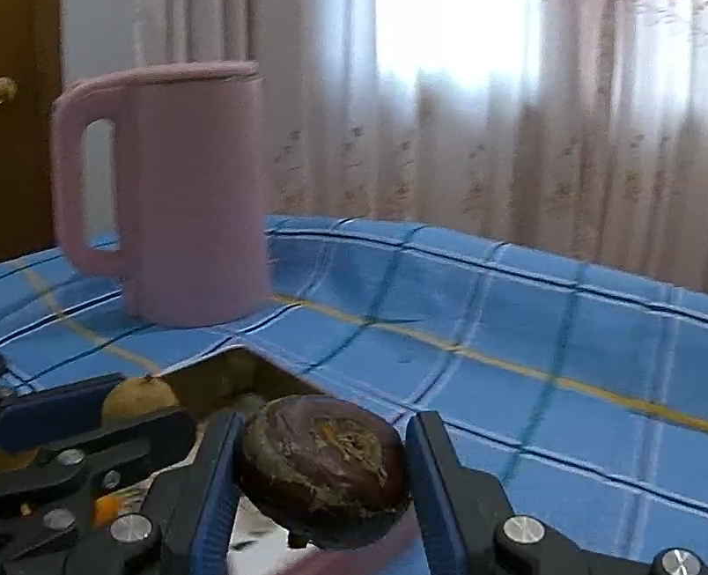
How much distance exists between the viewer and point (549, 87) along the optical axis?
1279mm

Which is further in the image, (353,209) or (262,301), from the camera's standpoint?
(353,209)

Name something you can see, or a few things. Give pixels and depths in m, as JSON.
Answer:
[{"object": "dark purple fruit", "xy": [322, 469], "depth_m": 0.100}, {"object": "box", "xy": [262, 377], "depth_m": 0.320}]

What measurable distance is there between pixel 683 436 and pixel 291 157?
92.1 centimetres

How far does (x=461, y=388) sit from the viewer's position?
0.363 meters

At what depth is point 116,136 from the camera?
39.5 cm

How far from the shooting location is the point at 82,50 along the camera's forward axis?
0.887 meters

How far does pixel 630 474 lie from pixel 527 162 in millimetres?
1214

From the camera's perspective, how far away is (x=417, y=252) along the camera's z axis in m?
0.463

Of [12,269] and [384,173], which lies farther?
[384,173]

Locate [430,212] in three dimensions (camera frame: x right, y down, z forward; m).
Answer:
(0.187, -0.182, 1.305)

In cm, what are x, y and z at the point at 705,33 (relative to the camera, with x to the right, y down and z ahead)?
(130.6, -91.9, 151.4)

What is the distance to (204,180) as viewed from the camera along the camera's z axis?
40.8 cm

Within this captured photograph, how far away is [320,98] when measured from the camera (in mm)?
1060

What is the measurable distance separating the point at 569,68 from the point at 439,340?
113.0cm

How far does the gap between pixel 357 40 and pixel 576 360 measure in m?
0.876

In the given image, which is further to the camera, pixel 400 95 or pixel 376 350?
pixel 400 95

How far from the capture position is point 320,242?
0.519m
